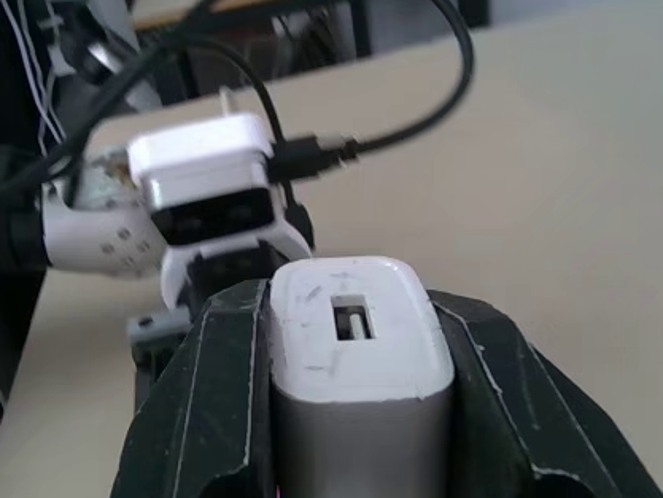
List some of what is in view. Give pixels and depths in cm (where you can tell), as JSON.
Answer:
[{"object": "charger", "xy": [358, 387], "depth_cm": 7.1}, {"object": "black cable", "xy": [444, 3]}]

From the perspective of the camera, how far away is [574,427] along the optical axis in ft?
0.21

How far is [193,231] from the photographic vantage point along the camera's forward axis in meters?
0.23

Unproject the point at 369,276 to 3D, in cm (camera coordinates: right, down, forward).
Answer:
(0.5, 0.4, 9.0)

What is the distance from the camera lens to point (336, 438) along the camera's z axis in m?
0.07

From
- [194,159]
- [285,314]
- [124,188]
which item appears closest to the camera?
[285,314]

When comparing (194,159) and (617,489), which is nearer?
(617,489)

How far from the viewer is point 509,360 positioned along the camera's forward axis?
7.2 centimetres

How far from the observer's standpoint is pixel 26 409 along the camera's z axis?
12.28 inches

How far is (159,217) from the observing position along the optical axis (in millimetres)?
214

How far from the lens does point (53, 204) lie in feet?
0.99

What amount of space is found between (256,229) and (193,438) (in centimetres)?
18.4

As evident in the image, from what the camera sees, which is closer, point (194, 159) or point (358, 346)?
point (358, 346)

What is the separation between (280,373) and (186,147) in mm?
151

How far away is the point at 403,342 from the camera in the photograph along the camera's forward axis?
0.252ft

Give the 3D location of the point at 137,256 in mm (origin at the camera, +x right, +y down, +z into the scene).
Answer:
(-99, 4, 313)

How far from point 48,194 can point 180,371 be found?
26.7cm

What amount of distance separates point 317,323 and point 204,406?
0.02m
